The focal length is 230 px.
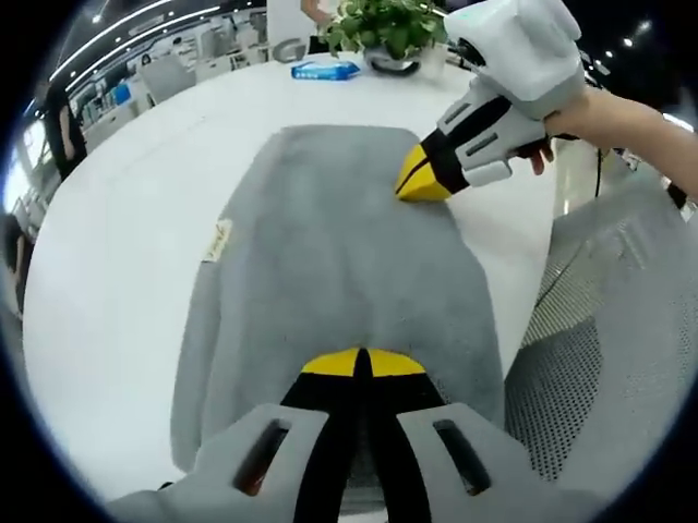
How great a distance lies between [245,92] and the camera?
410mm

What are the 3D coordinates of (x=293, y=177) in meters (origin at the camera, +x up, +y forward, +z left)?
(0.068, 0.192, 0.057)

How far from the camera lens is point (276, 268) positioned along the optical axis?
13.9 centimetres

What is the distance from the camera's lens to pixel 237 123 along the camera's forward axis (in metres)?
0.288

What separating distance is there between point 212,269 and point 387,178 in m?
0.166

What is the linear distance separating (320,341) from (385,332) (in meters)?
0.037

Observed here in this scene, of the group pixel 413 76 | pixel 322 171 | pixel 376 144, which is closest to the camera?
pixel 322 171

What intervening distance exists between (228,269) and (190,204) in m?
0.109

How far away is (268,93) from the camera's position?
15.25 inches

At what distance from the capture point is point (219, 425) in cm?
8.1

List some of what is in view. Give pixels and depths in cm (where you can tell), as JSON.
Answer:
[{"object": "grey towel", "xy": [327, 251], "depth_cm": 15.0}, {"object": "white table", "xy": [120, 240]}]

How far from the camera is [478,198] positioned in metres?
0.215

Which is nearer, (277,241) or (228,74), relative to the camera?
(277,241)

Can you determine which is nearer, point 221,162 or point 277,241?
point 277,241

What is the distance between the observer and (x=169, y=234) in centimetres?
15.9

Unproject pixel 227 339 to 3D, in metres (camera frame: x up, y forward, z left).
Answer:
(-0.049, 0.110, 0.074)

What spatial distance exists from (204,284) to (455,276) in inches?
6.79

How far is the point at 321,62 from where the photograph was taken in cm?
49.1
